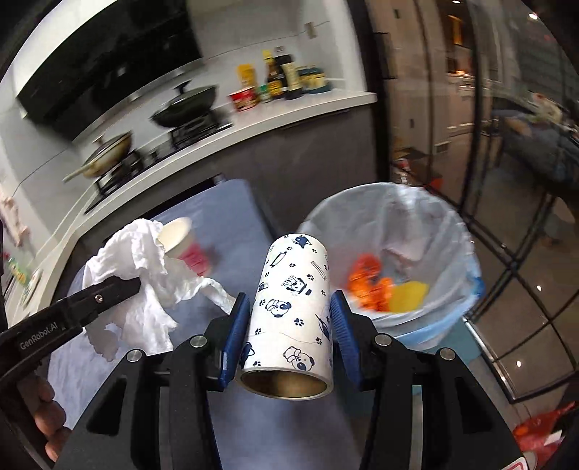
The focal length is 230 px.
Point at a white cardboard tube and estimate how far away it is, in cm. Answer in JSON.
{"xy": [293, 300], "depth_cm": 10.3}
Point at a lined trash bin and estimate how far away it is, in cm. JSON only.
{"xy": [449, 231], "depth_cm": 27.0}
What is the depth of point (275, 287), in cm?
11.2
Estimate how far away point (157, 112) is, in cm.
67.0
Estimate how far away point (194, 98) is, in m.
0.671
